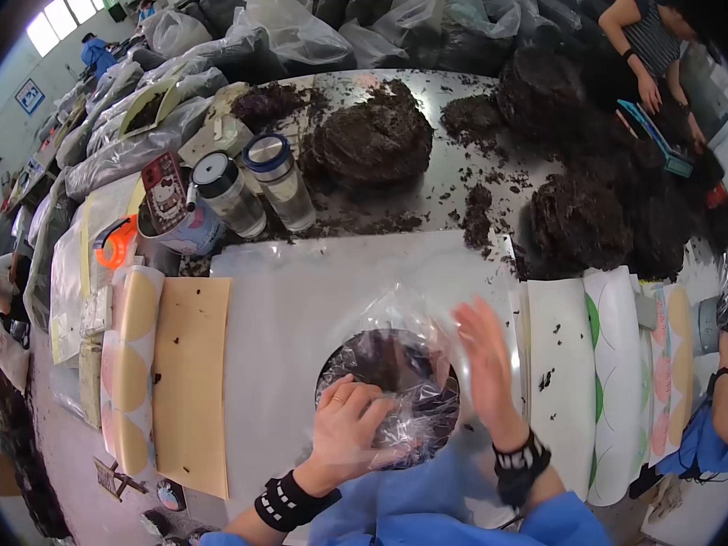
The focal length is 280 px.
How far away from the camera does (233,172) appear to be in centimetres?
36.0

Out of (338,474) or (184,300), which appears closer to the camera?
(338,474)

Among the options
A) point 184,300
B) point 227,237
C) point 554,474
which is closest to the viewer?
point 554,474

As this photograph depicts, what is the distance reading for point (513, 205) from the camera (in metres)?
0.51

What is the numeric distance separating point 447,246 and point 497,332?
0.697 ft

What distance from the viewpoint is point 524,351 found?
39.7 cm

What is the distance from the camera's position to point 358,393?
0.29 meters

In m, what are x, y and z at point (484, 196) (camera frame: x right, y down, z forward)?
(0.237, -0.154, 0.503)

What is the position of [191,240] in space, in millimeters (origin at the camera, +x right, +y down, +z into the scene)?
(-307, -62, 428)

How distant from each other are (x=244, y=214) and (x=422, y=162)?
0.32 metres

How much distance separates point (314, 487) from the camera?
24.7 centimetres

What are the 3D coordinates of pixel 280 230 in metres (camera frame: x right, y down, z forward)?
(-0.156, -0.080, 0.503)

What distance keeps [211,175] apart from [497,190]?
20.88 inches

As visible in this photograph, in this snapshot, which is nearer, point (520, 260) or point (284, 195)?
point (284, 195)

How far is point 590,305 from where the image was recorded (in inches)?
16.44

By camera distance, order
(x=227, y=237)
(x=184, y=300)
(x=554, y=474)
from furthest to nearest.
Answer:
(x=227, y=237) → (x=184, y=300) → (x=554, y=474)

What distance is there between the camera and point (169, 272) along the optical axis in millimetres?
476

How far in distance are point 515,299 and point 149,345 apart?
0.67m

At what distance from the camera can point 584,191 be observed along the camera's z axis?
0.39m

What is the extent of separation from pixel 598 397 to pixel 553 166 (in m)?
0.54

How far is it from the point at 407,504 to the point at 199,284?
543 millimetres

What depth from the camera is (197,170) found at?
0.34 meters
